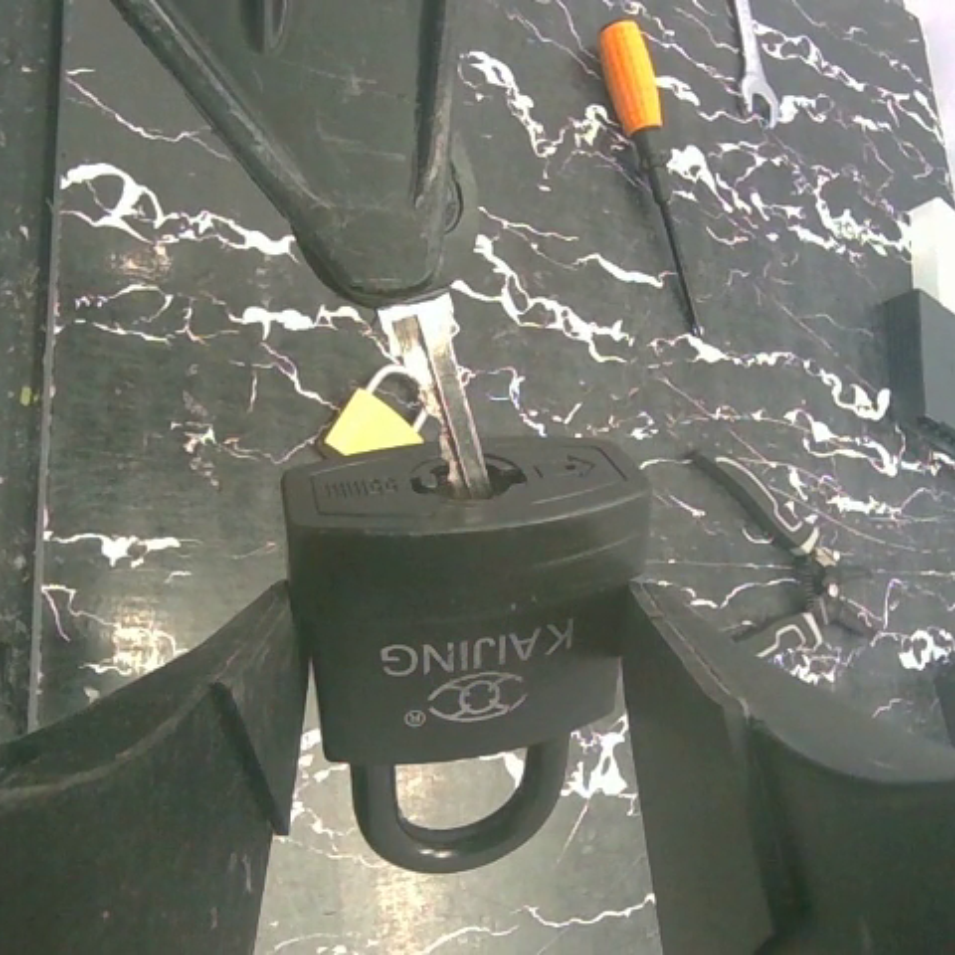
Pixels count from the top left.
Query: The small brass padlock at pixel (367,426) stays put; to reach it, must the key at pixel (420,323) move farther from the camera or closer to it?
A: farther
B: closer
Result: A
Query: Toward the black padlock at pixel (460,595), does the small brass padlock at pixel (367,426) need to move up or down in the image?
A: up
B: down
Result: B
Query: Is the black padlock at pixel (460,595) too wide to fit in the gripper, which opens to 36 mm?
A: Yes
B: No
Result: A
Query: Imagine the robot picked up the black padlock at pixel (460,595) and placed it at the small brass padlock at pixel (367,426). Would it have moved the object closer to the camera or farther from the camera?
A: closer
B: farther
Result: B
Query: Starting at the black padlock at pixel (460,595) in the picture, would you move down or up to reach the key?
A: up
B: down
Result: A
